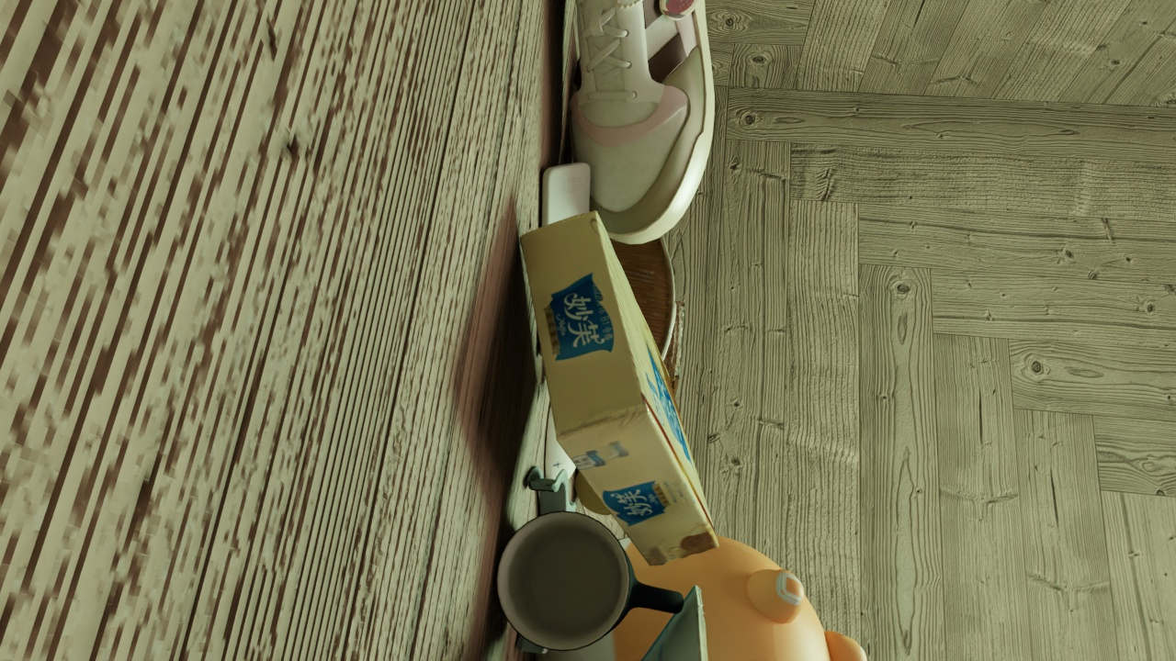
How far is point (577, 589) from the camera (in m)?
0.527
